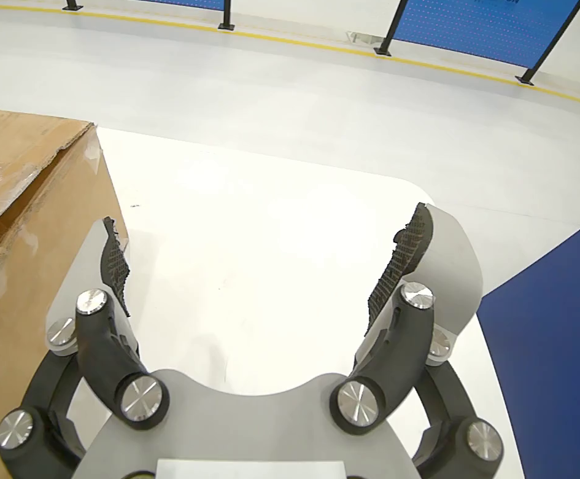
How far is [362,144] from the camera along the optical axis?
1.664 metres

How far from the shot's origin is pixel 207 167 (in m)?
0.427

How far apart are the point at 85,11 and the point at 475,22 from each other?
11.219ft

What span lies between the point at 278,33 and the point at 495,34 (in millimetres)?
1990

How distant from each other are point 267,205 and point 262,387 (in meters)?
0.221

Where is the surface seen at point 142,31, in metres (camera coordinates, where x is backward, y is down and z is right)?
(-2.007, -1.644, -1.187)

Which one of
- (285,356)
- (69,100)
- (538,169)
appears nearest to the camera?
(285,356)

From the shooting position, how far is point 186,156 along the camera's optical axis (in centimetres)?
43.2

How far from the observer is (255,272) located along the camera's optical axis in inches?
13.74

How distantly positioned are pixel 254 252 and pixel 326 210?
12.8 centimetres

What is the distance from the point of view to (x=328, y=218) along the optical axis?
419mm

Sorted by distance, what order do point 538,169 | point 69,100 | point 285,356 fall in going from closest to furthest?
1. point 285,356
2. point 69,100
3. point 538,169

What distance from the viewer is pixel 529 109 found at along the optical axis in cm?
247.8

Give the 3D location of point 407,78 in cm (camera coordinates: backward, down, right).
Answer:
(-234.1, -133.1, 97.2)

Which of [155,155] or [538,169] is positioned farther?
[538,169]

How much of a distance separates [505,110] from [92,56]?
3171mm

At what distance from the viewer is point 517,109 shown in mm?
2417

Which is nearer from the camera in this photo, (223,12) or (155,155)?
(155,155)

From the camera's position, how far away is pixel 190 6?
2189 millimetres

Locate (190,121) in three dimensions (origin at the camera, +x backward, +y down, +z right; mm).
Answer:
(-1478, -629, -552)

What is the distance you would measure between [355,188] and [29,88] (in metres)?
1.951

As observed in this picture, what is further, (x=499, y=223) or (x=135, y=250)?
(x=499, y=223)

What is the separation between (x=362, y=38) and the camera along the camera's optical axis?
8.180 ft
